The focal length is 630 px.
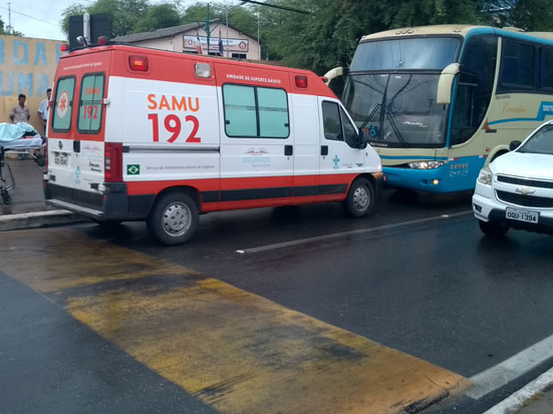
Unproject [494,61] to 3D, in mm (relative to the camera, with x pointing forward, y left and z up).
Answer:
(12510, -4290, 2872)

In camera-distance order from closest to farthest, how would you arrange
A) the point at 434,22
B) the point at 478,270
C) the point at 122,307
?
the point at 122,307 → the point at 478,270 → the point at 434,22

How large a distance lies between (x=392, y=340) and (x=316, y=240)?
3.79 meters

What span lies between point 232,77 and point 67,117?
2.29 metres

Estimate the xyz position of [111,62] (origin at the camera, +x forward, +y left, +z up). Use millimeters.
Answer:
(7432, 1971, 1730)

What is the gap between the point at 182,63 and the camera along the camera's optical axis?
26.5 ft

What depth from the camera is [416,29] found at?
488 inches

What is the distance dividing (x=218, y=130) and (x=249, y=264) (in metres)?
2.03

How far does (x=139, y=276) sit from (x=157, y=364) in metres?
2.32

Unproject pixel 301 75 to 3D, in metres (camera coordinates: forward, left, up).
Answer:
(9.61, -0.38, 2.01)

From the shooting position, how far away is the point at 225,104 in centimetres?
856

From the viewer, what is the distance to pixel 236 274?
23.1ft

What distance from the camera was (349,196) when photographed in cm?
1061

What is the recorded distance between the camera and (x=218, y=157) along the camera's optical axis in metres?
8.53

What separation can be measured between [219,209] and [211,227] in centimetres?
102

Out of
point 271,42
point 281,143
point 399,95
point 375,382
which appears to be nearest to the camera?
point 375,382

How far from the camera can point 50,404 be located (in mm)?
3886

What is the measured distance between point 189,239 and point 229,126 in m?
1.64

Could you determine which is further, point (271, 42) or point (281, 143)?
point (271, 42)

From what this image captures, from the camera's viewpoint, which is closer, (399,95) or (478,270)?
(478,270)

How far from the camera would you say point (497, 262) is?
8.05 m

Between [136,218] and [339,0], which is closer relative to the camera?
[136,218]

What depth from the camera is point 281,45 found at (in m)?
23.3
